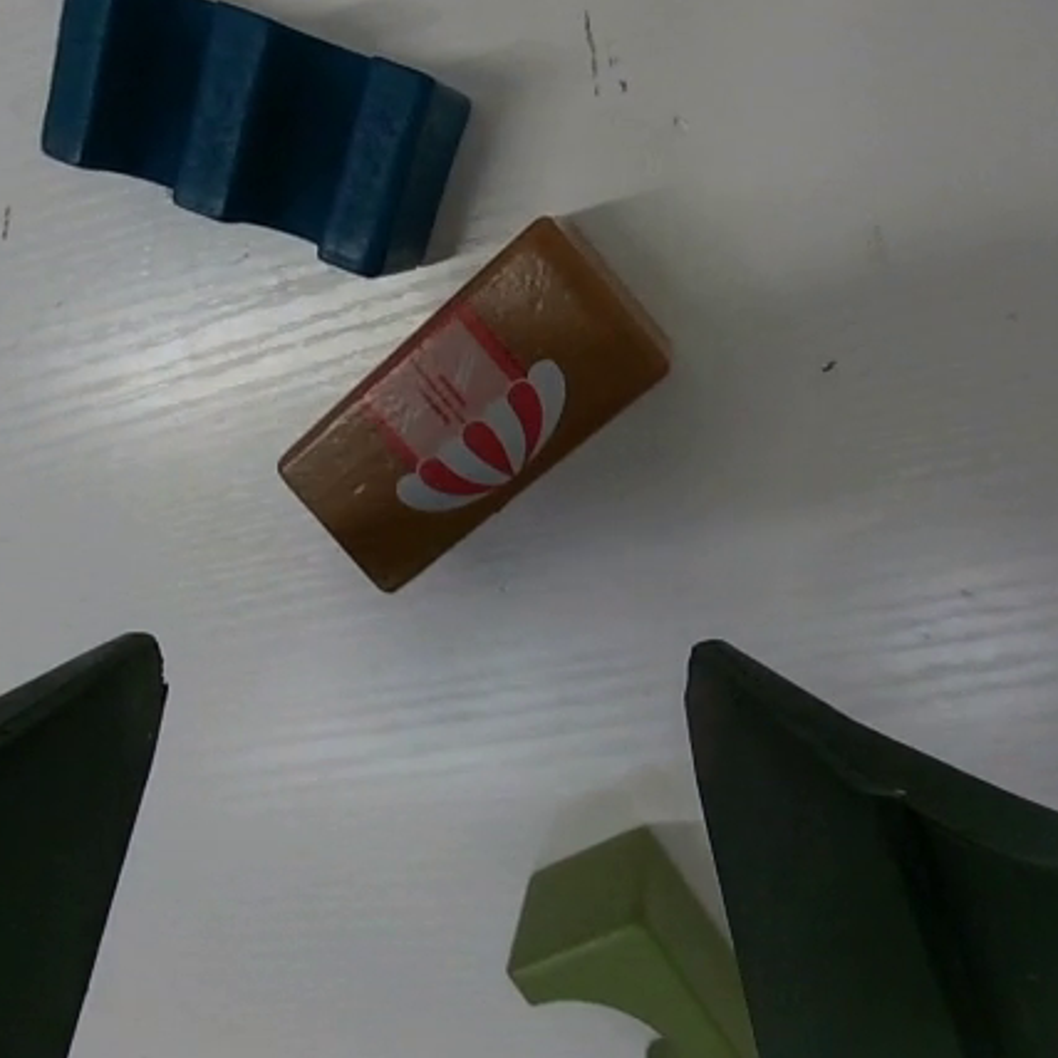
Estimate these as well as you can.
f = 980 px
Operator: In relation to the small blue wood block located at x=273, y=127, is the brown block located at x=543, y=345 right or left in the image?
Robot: right
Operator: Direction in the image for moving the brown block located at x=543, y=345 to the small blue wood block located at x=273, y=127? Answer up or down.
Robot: up
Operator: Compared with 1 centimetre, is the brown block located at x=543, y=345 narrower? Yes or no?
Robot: no
